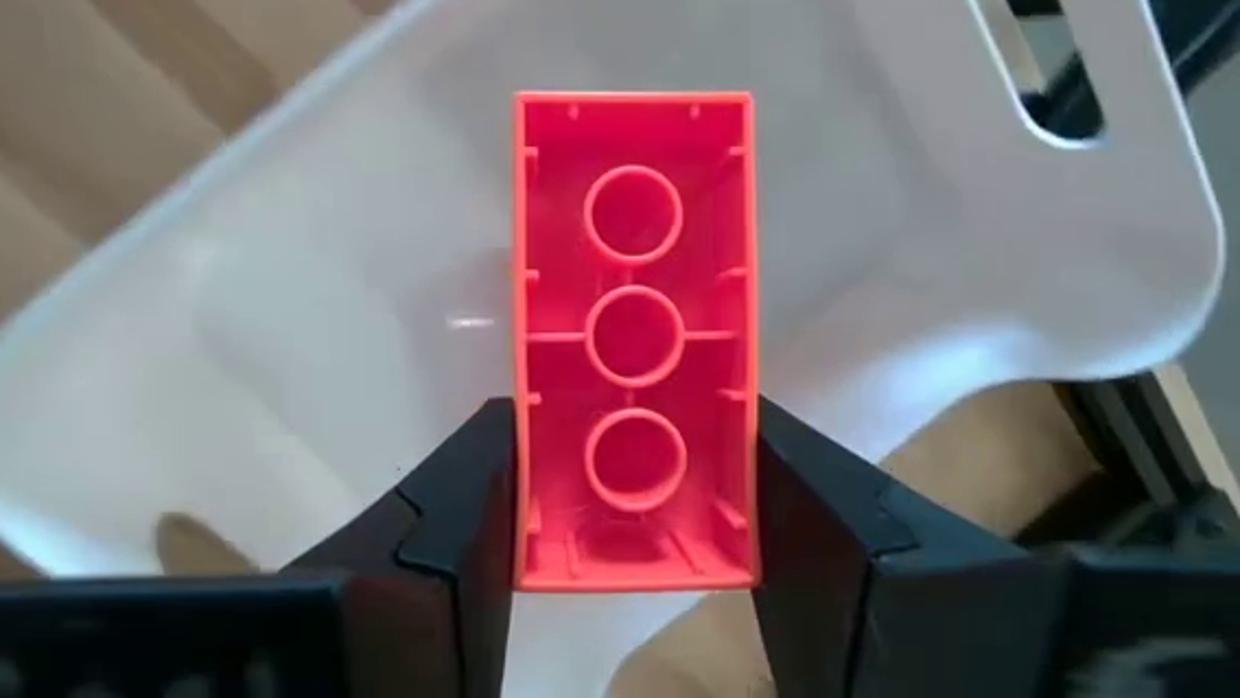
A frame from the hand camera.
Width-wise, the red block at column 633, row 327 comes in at 30 millimeters.
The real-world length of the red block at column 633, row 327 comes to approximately 61 millimeters.
